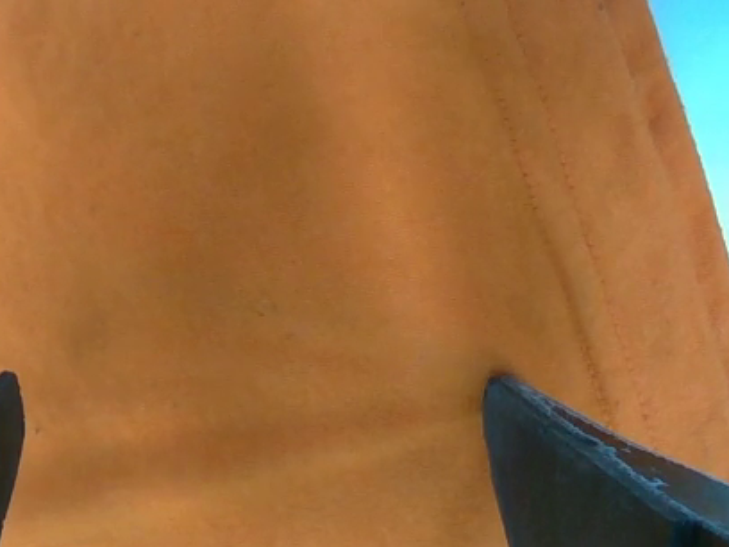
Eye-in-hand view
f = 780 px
<question>What's the distance from my viewpoint to the spot at pixel 429,86? Answer in a sentence.</question>
<answer>The z-distance from the camera to the spot at pixel 429,86 is 14 centimeters.</answer>
<question>What's the distance from my viewpoint to the spot at pixel 604,379? Answer in a sentence.</question>
<answer>The z-distance from the camera to the spot at pixel 604,379 is 15 centimeters.</answer>
<question>What's the distance from my viewpoint to the spot at pixel 613,412? Answer in a sentence.</question>
<answer>The z-distance from the camera to the spot at pixel 613,412 is 15 centimeters.</answer>
<question>What's the distance from my viewpoint to the spot at pixel 345,222? Answer in a sentence.</question>
<answer>The z-distance from the camera to the spot at pixel 345,222 is 15 centimeters.</answer>
<question>What's the distance from my viewpoint to the spot at pixel 234,18? Answer in a sentence.</question>
<answer>The z-distance from the camera to the spot at pixel 234,18 is 14 centimeters.</answer>
<question>What's the distance from my viewpoint to the spot at pixel 52,47? Answer in a sentence.</question>
<answer>The z-distance from the camera to the spot at pixel 52,47 is 14 centimeters.</answer>
<question>Along the viewing direction, how far away is the spot at pixel 510,404? Answer in a sentence.</question>
<answer>As far as I can tell, the spot at pixel 510,404 is 14 centimeters from the camera.</answer>
<question>Please give distance of the spot at pixel 345,222 from the spot at pixel 604,379. Answer in a sentence.</question>
<answer>The spot at pixel 604,379 lies at a distance from the spot at pixel 345,222 of about 6 centimeters.</answer>
